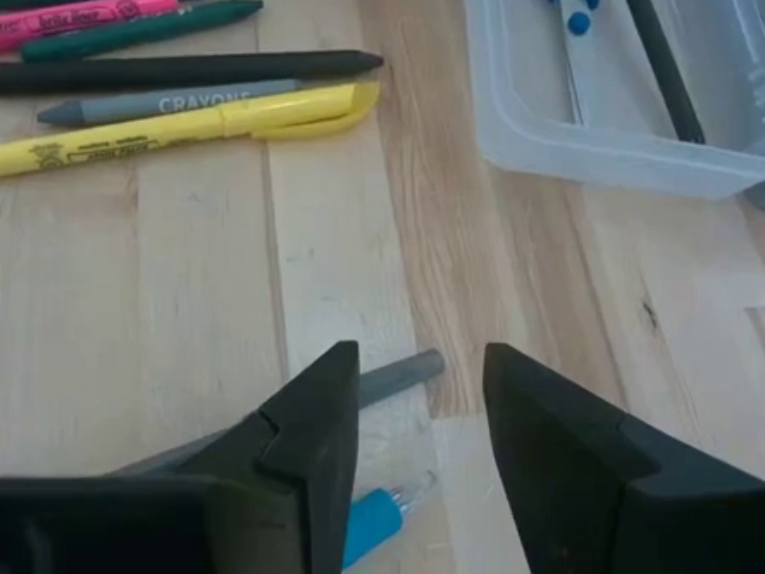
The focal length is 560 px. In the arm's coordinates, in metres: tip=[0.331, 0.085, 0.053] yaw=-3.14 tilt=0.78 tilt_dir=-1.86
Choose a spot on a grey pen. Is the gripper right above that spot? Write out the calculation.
Grey pen: at (402, 376)
Going straight down, the gripper lands at: (341, 412)
Offset right in the picture: about 0.018 m
Offset up in the picture: about 0.012 m
Picture right, in the arm's axes = (cos(yaw), sin(yaw)) = (cos(-3.14), sin(-3.14)) = (-1.000, -0.002)
Picture up, in the arm's axes = (-sin(yaw), cos(yaw)) = (0.002, -1.000)
Move = offset right * picture right + offset up * picture up = 0.018 * (-1.000, -0.002) + 0.012 * (0.002, -1.000) = (-0.018, -0.012) m
New position = tip + move = (0.331, 0.085) + (-0.018, -0.012) = (0.313, 0.073) m
Length of the move = sqrt((-0.018)^2 + (-0.012)^2) = 0.022 m
Lined up (within 0.02 m)? 0.022 >= 0.02, so no
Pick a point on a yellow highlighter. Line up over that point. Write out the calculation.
Yellow highlighter: at (171, 131)
Going straight down, the gripper lands at: (341, 412)
Offset right in the picture: about -0.062 m
Offset up in the picture: about 0.088 m
Picture right, in the arm's axes = (cos(yaw), sin(yaw)) = (cos(-3.14), sin(-3.14)) = (-1.000, -0.002)
Picture up, in the arm's axes = (-sin(yaw), cos(yaw)) = (0.002, -1.000)
Move = offset right * picture right + offset up * picture up = -0.062 * (-1.000, -0.002) + 0.088 * (0.002, -1.000) = (0.062, -0.088) m
New position = tip + move = (0.331, 0.085) + (0.062, -0.088) = (0.393, -0.003) m
Length of the move = sqrt(0.062^2 + (-0.088)^2) = 0.108 m
Lined up before the move (within 0.02 m)? 0.108 >= 0.02, so no
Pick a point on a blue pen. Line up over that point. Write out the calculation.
Blue pen: at (376, 517)
Going straight down, the gripper lands at: (341, 412)
Offset right in the picture: about 0.009 m
Offset up in the picture: about -0.030 m
Picture right, in the arm's axes = (cos(yaw), sin(yaw)) = (cos(-3.14), sin(-3.14)) = (-1.000, -0.002)
Picture up, in the arm's axes = (-sin(yaw), cos(yaw)) = (0.002, -1.000)
Move = offset right * picture right + offset up * picture up = 0.009 * (-1.000, -0.002) + (-0.030) * (0.002, -1.000) = (-0.009, 0.030) m
New position = tip + move = (0.331, 0.085) + (-0.009, 0.030) = (0.322, 0.115) m
Length of the move = sqrt((-0.009)^2 + 0.030^2) = 0.031 m
Lined up before the move (within 0.02 m)? 0.031 >= 0.02, so no
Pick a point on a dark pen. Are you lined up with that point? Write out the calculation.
Dark pen: at (657, 49)
Going straight down, the gripper lands at: (341, 412)
Offset right in the picture: about 0.142 m
Offset up in the picture: about 0.170 m
Picture right, in the arm's axes = (cos(yaw), sin(yaw)) = (cos(-3.14), sin(-3.14)) = (-1.000, -0.002)
Picture up, in the arm's axes = (-sin(yaw), cos(yaw)) = (0.002, -1.000)
Move = offset right * picture right + offset up * picture up = 0.142 * (-1.000, -0.002) + 0.170 * (0.002, -1.000) = (-0.142, -0.170) m
New position = tip + move = (0.331, 0.085) + (-0.142, -0.170) = (0.189, -0.085) m
Length of the move = sqrt((-0.142)^2 + (-0.170)^2) = 0.222 m
Lined up (within 0.02 m)? 0.222 >= 0.02, so no
